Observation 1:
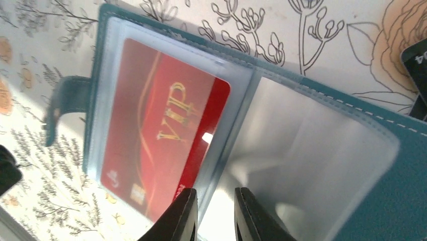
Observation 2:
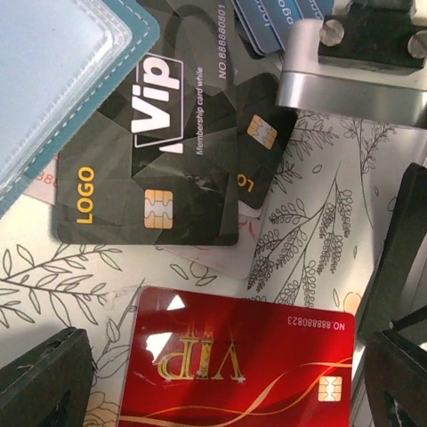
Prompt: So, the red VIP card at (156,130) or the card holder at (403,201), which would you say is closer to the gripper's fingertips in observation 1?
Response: The red VIP card.

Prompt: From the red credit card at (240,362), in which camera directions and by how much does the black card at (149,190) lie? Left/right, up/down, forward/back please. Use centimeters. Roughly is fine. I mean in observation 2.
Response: Left by 3 cm; up by 5 cm; back by 1 cm.

